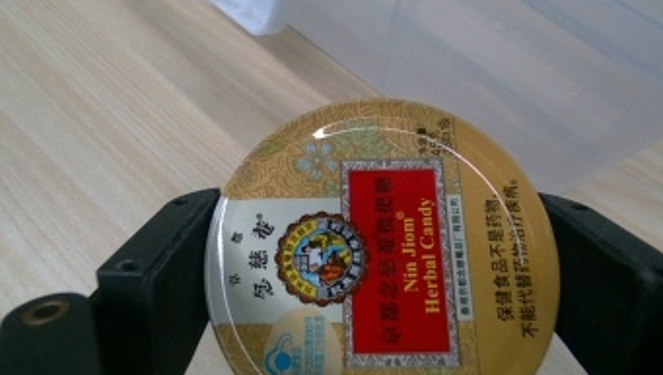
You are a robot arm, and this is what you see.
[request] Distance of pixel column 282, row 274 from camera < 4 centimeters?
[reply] no
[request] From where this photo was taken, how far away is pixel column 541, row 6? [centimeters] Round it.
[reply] about 21 centimeters
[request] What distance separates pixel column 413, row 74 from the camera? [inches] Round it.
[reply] about 8 inches
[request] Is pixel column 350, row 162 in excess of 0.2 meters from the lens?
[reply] no
